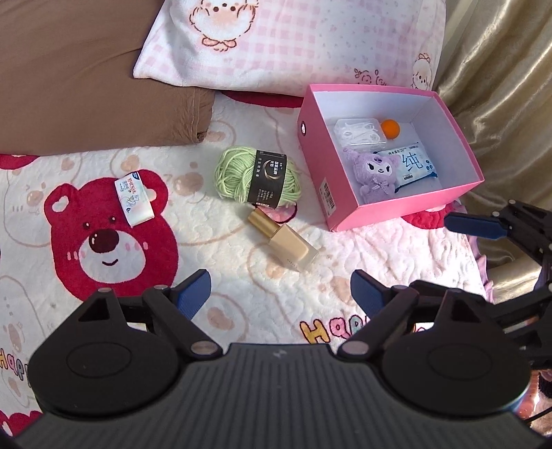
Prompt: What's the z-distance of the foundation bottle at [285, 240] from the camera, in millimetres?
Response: Close to 344 millimetres.

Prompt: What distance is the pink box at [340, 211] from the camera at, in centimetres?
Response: I'd say 32.8 centimetres.

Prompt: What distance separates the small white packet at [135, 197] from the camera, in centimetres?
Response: About 33.6 centimetres.

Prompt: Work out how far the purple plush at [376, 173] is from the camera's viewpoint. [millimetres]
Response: About 388 millimetres from the camera.

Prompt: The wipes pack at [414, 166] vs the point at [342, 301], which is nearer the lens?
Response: Looks like the point at [342, 301].

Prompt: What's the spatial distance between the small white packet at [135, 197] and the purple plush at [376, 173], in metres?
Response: Close to 0.373 metres.

